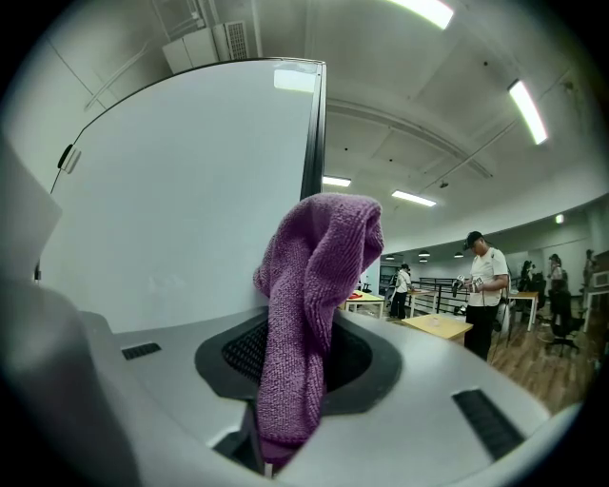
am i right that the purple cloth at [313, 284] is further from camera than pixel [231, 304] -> No.
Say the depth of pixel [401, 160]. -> 242.6 cm.
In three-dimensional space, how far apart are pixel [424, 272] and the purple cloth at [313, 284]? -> 568.9 cm.
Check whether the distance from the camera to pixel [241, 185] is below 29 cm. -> Yes.
